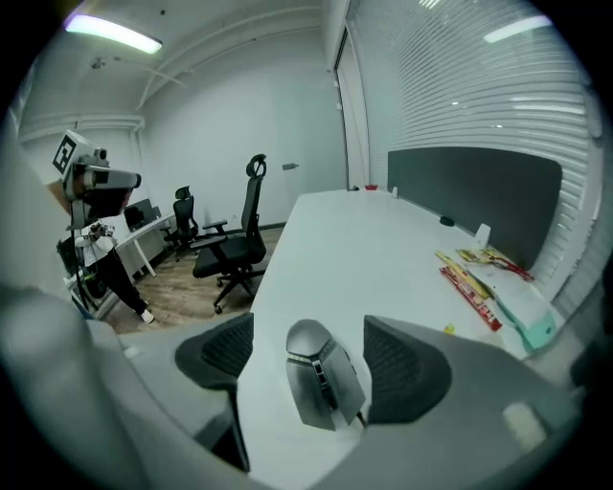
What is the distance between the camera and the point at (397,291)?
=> ~0.21 m
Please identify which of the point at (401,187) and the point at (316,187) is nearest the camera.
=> The point at (401,187)
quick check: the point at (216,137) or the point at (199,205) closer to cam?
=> The point at (216,137)
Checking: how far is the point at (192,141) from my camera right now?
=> ~1.73 m
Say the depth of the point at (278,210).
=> ~2.30 m
